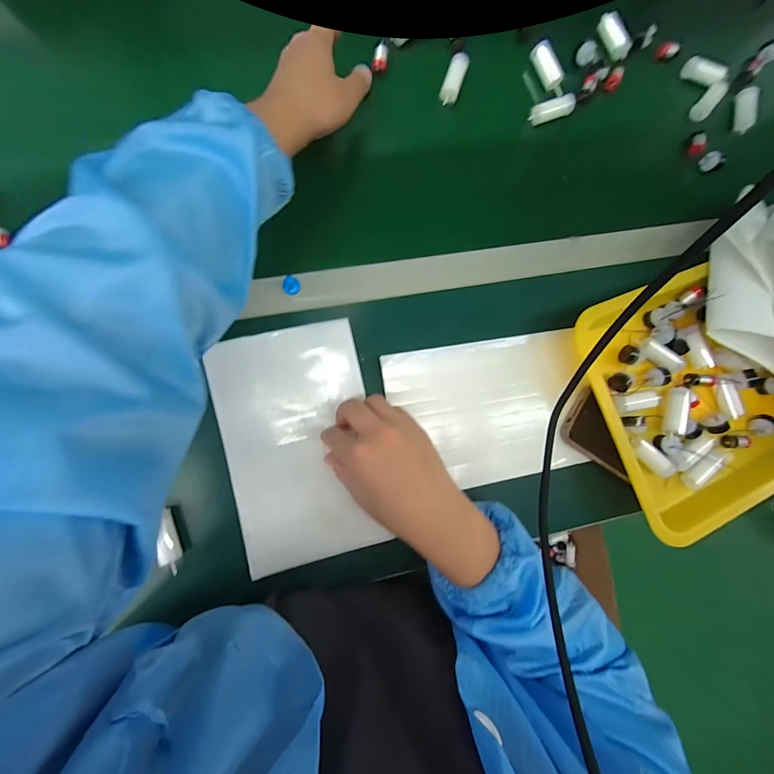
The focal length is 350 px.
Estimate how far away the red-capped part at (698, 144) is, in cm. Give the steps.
Edges: (697, 132), (697, 157)
Real size ≈ 3.4 cm
Size in pixels = 157 - 132 = 25 px
Distance = focal length * real size / size in pixels = 350 * 3.4 / 25 = 47.6 cm
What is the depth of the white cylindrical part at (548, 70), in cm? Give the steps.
Edges: (536, 44), (560, 93)
Real size ≈ 6.8 cm
Size in pixels = sqrt((560 - 536)^2 + (93 - 44)^2) = 55 px
Distance = focal length * real size / size in pixels = 350 * 6.8 / 55 = 43.3 cm
